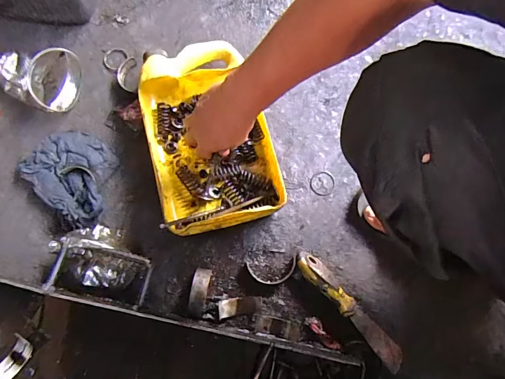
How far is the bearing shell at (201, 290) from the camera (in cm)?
51.7
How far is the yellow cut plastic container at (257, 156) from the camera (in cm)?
55.5
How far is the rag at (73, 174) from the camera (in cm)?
56.2
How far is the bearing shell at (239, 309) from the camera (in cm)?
52.4
